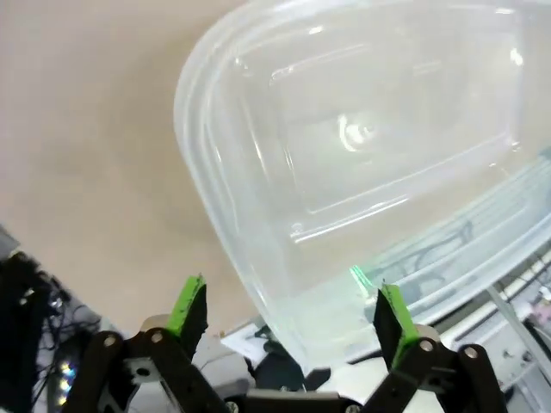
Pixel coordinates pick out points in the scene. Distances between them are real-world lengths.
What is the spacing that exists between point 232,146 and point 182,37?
0.250 feet

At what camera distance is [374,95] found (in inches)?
7.86

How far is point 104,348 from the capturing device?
0.085 meters

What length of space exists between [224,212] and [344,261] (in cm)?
13.2

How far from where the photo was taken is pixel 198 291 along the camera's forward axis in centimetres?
12.6

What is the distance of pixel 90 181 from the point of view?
0.595 ft

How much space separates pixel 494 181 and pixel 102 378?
381 mm

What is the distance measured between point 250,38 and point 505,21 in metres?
0.227

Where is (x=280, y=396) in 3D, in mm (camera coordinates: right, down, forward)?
(1, 50, 75)

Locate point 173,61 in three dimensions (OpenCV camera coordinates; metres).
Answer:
(-0.057, -0.084, 0.156)

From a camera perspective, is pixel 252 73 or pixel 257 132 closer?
pixel 252 73

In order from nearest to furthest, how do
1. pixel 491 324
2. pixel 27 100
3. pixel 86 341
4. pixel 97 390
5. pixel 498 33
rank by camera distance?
pixel 97 390, pixel 27 100, pixel 498 33, pixel 491 324, pixel 86 341

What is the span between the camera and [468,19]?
0.176m

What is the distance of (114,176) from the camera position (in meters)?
0.185

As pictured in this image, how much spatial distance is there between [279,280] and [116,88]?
208mm

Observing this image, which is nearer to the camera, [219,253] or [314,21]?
[314,21]

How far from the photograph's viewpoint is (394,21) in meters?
0.170

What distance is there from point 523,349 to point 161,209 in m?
1.142

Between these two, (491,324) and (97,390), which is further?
(491,324)

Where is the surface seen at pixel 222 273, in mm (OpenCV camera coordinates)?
(-45, 52, 258)

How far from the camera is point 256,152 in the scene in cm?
20.3

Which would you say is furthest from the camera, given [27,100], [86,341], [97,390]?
[86,341]

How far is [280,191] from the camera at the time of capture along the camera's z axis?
0.741 ft
